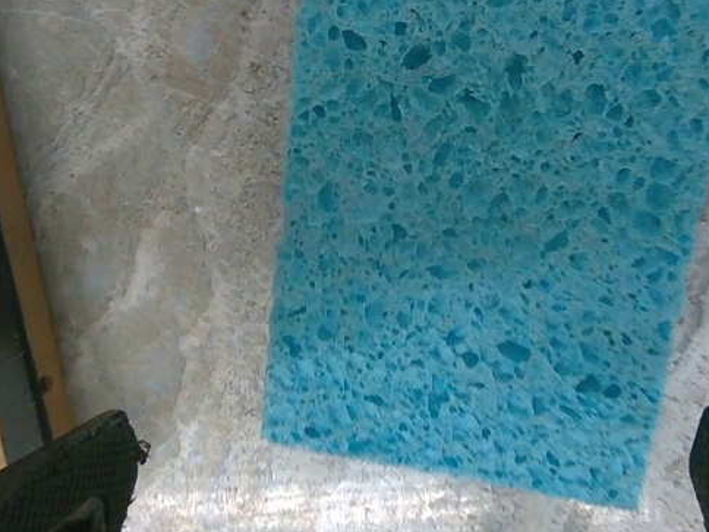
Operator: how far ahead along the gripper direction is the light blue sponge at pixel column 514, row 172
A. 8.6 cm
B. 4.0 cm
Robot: B.
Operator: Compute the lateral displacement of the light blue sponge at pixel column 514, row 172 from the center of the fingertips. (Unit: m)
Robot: 0.020 m right
